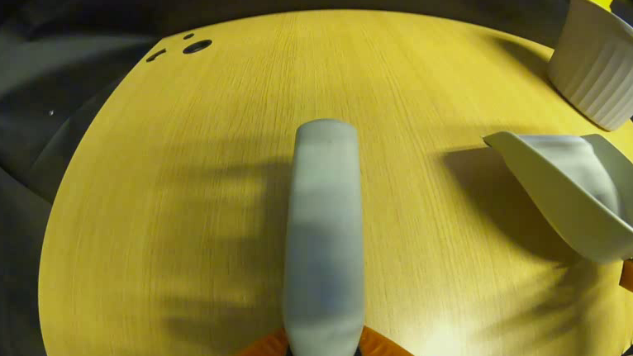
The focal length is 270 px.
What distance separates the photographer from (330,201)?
0.387 feet

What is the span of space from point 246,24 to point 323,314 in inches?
21.74

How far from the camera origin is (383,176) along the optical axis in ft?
0.714

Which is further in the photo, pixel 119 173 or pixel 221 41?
pixel 221 41

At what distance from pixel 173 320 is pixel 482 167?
1.024 feet

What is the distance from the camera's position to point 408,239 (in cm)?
18.5

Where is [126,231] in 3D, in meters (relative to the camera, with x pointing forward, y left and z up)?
(0.203, 0.184, -0.052)

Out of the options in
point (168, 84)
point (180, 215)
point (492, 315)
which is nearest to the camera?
point (492, 315)

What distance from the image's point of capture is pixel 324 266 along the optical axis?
0.101m

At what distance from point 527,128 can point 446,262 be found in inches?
9.13

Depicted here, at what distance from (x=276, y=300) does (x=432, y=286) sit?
11.4 cm

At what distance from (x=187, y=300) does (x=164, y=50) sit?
52.5 cm

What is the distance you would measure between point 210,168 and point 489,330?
0.288m

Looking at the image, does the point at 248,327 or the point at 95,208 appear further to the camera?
the point at 95,208

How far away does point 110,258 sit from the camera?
18.8 cm

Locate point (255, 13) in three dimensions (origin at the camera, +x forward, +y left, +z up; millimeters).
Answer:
(452, 128, 405)

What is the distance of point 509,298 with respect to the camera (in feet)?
0.487

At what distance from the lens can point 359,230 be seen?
11.5cm

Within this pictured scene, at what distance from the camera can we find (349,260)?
0.104 meters

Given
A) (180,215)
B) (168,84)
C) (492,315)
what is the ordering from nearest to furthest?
(492,315)
(180,215)
(168,84)

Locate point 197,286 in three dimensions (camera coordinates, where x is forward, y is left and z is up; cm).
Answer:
(17.3, 9.3, -9.2)

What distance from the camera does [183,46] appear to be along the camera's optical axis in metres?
0.412

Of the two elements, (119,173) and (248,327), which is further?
(119,173)
